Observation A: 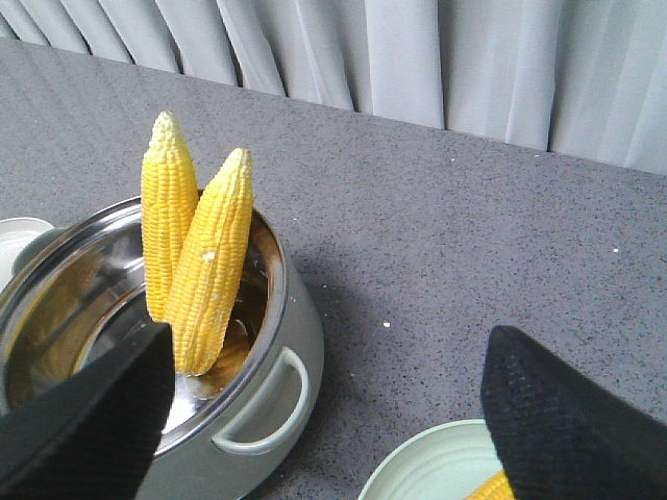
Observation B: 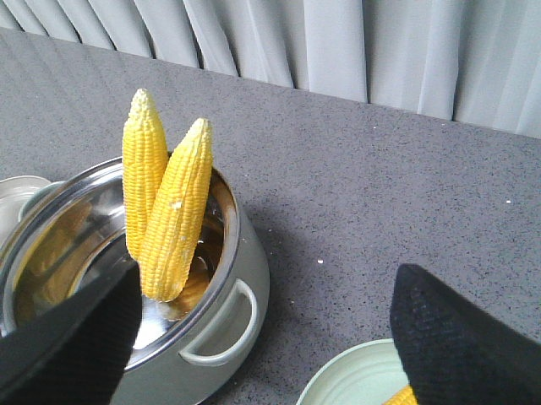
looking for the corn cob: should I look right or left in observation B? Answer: left
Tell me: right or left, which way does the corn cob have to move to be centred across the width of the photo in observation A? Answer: right
